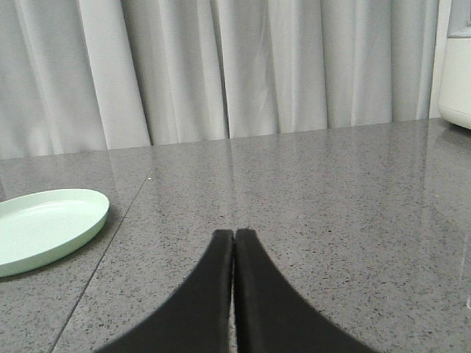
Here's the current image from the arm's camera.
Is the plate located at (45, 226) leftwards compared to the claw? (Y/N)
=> Y.
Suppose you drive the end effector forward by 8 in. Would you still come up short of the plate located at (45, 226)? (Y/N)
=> Y.
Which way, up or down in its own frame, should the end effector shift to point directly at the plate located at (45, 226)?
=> Down.
